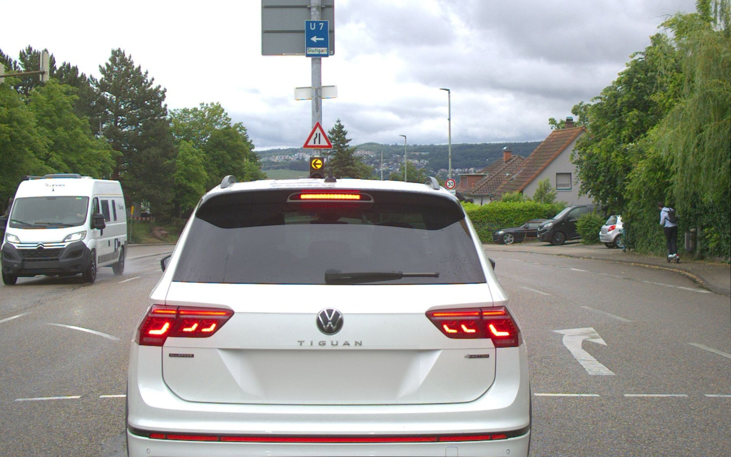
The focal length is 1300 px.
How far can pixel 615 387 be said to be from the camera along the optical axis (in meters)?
11.4

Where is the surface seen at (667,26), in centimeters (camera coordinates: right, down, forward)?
(942, -608, 4035)

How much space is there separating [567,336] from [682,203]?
27.7 meters

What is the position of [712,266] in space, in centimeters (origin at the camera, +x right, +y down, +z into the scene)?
(977, 118, 3654)

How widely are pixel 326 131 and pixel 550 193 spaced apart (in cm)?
4248

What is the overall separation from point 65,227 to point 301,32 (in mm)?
9146

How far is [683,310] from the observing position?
2065 cm

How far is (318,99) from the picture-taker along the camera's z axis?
117 ft

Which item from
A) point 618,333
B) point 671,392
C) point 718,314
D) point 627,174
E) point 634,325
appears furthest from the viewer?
point 627,174

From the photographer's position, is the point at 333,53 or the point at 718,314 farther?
the point at 333,53

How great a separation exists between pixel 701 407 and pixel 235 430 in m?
5.94

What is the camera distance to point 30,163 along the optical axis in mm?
67696

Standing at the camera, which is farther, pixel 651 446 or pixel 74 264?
pixel 74 264

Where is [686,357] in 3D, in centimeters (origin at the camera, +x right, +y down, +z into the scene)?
(347, 142, 1400)

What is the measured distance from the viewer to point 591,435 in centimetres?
899

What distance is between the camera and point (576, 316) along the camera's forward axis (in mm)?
19135

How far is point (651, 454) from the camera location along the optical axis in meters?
8.24

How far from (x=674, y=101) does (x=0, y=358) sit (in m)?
30.6

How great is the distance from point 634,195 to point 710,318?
29528mm

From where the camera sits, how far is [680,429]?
30.5ft

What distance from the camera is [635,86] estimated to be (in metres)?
48.2

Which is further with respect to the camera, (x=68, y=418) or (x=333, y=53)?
(x=333, y=53)

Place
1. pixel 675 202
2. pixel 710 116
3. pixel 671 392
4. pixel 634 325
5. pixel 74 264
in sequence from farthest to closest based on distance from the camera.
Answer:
pixel 675 202 > pixel 710 116 > pixel 74 264 > pixel 634 325 > pixel 671 392
